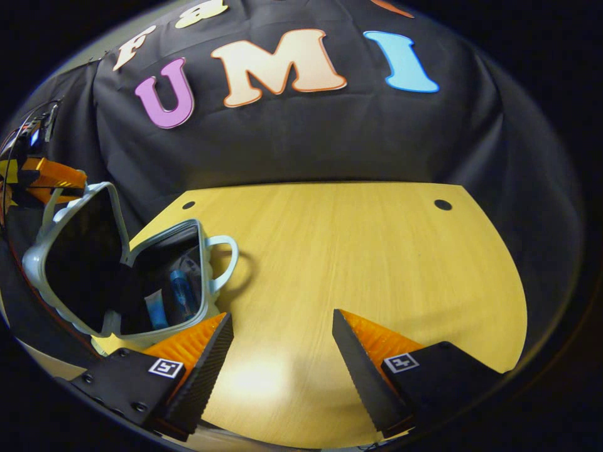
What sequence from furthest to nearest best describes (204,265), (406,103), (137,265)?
(406,103) > (137,265) > (204,265)

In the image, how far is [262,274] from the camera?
14.80 inches

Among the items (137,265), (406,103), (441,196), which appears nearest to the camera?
(137,265)

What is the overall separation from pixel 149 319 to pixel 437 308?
1.736ft

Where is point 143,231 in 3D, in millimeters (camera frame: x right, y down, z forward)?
(-561, 18, 563)

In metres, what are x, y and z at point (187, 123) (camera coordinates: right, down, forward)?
(-0.373, -0.402, 0.526)

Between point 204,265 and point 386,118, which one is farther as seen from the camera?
point 386,118

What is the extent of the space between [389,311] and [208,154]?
720mm

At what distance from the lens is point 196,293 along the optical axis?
0.32m

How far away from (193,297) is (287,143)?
0.53 metres

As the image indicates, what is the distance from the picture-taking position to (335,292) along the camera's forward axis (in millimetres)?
326

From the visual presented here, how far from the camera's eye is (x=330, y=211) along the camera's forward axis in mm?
523

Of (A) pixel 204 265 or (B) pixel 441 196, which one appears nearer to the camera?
(A) pixel 204 265

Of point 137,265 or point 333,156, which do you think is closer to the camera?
point 137,265

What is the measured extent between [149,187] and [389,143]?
1001 millimetres

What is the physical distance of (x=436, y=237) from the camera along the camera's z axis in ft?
1.30

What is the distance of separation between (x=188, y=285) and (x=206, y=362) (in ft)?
1.02

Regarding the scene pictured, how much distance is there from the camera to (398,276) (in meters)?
0.33

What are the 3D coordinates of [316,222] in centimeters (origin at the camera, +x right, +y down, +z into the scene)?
(3.6, -1.0, 49.2)

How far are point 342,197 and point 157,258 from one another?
53.9cm

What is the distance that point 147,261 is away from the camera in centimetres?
39.4

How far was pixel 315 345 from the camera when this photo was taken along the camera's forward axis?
0.25m

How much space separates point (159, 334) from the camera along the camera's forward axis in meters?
0.18
